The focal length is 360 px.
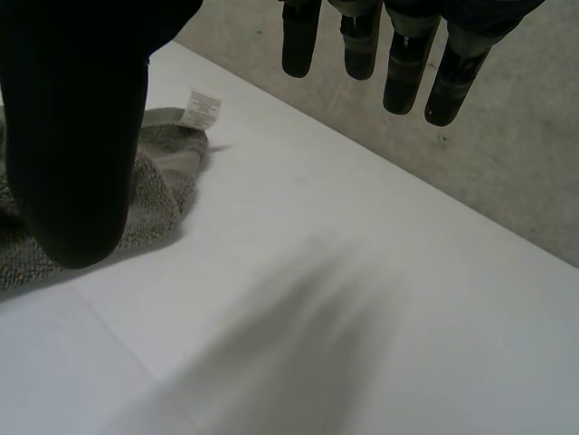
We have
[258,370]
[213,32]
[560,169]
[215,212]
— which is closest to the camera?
[258,370]

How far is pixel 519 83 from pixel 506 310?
13.25 inches

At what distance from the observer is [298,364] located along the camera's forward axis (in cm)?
24.0

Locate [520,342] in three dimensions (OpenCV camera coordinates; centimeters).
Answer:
(21.7, 11.8, 32.7)

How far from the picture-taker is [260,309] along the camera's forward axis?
265mm

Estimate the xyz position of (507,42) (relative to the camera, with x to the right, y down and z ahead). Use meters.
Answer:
(0.313, -0.244, 0.500)

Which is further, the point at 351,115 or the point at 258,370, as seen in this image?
the point at 351,115

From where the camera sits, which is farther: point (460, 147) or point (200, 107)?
point (460, 147)

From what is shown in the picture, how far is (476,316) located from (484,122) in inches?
13.32

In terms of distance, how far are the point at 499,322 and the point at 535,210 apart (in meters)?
0.283

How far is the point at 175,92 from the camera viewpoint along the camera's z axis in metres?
0.566

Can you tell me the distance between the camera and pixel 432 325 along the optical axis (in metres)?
0.310

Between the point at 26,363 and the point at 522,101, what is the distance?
2.058 ft

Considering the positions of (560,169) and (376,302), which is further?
(560,169)

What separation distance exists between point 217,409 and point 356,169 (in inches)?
16.62

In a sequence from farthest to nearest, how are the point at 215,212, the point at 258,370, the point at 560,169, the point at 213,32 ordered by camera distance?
1. the point at 213,32
2. the point at 560,169
3. the point at 215,212
4. the point at 258,370

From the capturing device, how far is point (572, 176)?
0.503 m

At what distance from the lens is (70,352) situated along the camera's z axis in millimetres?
201

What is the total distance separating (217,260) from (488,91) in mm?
486

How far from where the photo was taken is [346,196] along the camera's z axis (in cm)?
46.3

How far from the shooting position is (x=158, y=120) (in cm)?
38.6

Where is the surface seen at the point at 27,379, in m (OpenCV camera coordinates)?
(-0.136, 0.086, 0.185)

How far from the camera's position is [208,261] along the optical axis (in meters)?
0.287
